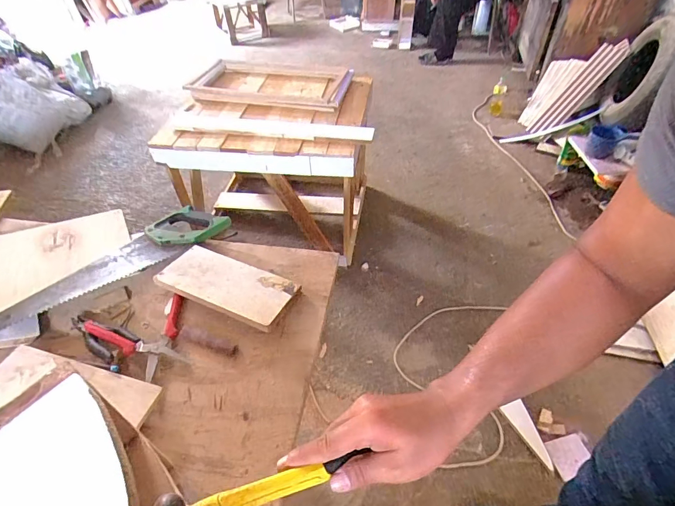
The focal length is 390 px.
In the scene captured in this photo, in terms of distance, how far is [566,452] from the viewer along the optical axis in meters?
1.221

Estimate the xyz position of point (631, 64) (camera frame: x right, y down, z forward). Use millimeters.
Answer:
(1439, -921, 1908)

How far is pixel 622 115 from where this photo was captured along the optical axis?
5.997 feet

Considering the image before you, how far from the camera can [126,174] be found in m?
2.322

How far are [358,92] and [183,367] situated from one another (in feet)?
4.246

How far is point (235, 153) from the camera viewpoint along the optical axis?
4.439ft

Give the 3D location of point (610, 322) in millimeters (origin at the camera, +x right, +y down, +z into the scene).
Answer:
(267, 69, 382)

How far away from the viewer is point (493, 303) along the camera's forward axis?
61.92 inches

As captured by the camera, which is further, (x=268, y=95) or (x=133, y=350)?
(x=268, y=95)

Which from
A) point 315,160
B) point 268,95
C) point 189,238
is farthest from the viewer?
point 268,95

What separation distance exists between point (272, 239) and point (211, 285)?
1.101 metres

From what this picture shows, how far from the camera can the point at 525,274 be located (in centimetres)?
163.6

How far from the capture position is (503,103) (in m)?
2.473

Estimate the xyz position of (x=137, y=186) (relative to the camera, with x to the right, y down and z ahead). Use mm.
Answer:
(-1156, -384, 2254)

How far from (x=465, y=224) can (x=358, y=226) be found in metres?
0.515

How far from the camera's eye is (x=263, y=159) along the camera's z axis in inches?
52.72

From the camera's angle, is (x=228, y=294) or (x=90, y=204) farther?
(x=90, y=204)

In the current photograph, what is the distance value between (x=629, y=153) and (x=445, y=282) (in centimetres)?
101.5

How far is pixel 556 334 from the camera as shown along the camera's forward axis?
14.89 inches

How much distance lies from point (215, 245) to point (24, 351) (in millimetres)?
356

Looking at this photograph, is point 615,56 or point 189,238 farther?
point 615,56

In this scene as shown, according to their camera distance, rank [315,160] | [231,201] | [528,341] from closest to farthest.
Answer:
[528,341]
[315,160]
[231,201]

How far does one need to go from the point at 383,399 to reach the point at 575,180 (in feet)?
6.703
